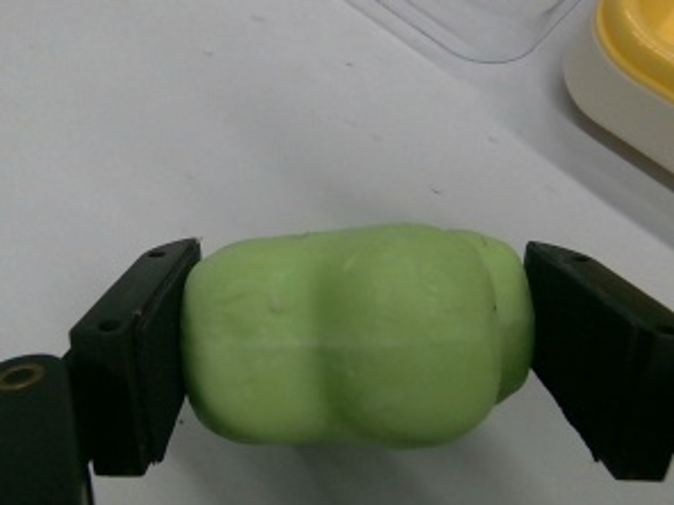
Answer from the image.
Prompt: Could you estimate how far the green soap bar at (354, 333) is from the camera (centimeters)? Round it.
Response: 7 centimetres

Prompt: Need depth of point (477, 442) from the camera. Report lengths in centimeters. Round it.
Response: 13 centimetres

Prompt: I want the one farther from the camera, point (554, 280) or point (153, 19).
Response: point (153, 19)

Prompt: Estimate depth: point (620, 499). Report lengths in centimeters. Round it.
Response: 13 centimetres

